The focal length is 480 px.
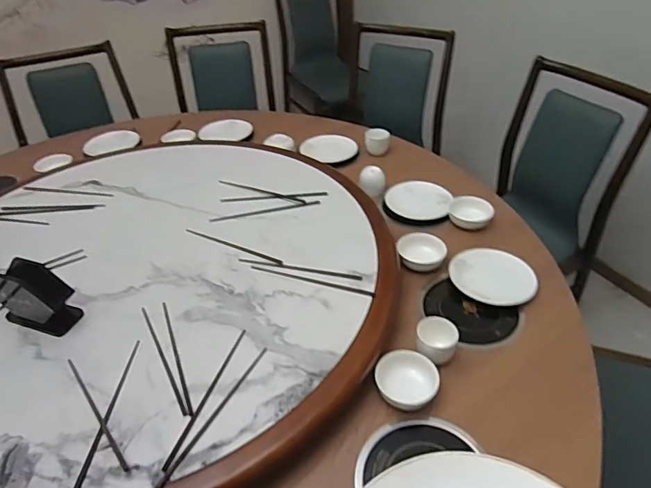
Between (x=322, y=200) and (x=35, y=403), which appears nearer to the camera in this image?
(x=35, y=403)

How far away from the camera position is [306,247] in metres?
1.152

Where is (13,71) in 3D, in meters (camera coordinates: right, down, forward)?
(-1.346, -0.744, 2.084)

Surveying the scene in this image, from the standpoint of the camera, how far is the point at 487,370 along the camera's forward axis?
959mm

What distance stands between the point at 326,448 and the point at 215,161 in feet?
3.119

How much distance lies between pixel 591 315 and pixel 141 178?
2.293 meters

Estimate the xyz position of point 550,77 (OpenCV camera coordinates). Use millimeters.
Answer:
(790, -585, 1699)

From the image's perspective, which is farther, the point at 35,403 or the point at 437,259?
the point at 437,259

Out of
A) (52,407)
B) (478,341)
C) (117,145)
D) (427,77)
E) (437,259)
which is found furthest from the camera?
(427,77)

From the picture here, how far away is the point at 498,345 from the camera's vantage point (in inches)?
39.32

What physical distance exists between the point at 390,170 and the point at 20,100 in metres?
1.688

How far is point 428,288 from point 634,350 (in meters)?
1.736

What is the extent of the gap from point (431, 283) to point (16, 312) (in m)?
0.913

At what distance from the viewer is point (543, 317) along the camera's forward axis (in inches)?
40.91

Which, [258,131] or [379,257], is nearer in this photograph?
[379,257]

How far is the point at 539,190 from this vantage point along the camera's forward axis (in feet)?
6.102

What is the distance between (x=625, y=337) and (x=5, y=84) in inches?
121.46

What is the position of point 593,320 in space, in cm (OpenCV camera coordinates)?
(139.6, 40.0, 252.0)

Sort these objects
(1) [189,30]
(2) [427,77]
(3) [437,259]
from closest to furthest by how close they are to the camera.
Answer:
1. (3) [437,259]
2. (2) [427,77]
3. (1) [189,30]

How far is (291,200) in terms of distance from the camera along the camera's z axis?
1.307 m

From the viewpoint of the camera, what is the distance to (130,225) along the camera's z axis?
1257 mm

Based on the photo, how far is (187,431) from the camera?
777 millimetres

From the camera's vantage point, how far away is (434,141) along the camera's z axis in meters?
2.232
